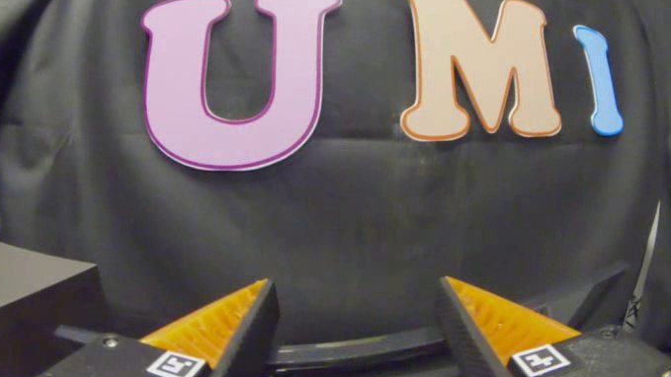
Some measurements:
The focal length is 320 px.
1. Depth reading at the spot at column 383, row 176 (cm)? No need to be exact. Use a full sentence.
The distance from the camera to the spot at column 383, row 176 is 43 cm.
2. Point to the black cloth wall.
column 356, row 221
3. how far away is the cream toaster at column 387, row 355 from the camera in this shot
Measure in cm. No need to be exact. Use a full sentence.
I'd need a view that shows the cream toaster, and this one doesn't.
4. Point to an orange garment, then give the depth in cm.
I can't answer that: there isn't an orange garment in the photo.
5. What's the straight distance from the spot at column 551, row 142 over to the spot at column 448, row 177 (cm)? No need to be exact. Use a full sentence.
The spot at column 448, row 177 lies at a distance from the spot at column 551, row 142 of about 22 cm.
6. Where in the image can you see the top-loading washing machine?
I can't answer that: there isn't a top-loading washing machine in the photo.
